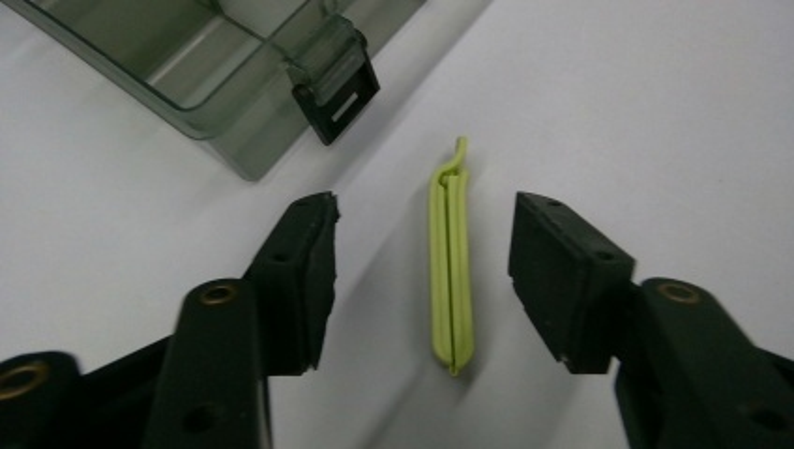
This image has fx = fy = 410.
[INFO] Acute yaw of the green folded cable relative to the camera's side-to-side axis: 88°
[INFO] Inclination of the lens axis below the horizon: 70°
